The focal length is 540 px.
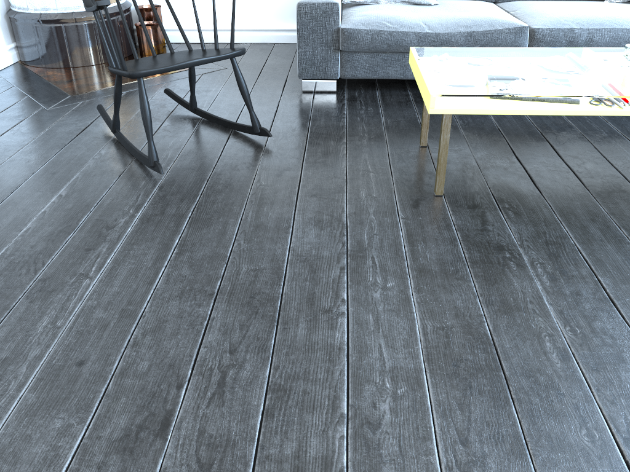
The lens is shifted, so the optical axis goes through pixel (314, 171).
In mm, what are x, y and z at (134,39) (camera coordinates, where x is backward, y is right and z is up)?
(-3754, -1251, 919)

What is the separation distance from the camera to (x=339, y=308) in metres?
1.39

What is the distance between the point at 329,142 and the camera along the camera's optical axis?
2.34 meters

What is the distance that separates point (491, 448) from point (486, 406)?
0.32 feet

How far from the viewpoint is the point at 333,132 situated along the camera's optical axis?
2445 mm

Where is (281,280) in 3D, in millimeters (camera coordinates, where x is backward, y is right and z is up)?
(-1497, -93, -302)

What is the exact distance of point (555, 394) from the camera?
45.0 inches

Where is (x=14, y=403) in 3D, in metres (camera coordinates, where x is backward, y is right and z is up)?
(-1.14, -0.63, -0.49)

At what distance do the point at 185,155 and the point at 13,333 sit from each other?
1.04 m

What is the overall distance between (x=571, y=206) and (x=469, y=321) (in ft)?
2.44

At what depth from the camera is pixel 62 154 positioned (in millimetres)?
2260

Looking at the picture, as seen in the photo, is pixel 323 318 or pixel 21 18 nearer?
pixel 323 318

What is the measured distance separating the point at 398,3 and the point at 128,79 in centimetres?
164

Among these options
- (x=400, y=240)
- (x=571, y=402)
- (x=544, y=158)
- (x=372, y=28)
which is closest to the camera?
(x=571, y=402)

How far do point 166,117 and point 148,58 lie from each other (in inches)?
14.5

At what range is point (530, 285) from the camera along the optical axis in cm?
146

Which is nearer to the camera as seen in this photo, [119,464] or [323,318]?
[119,464]

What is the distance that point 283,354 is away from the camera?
1.26 metres

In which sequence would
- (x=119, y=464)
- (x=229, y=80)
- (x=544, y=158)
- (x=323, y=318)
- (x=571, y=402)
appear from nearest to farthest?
(x=119, y=464)
(x=571, y=402)
(x=323, y=318)
(x=544, y=158)
(x=229, y=80)

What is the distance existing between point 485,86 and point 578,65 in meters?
1.58

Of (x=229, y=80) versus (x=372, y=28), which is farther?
(x=229, y=80)

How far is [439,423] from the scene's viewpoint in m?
1.09

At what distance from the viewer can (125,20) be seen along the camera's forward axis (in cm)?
235
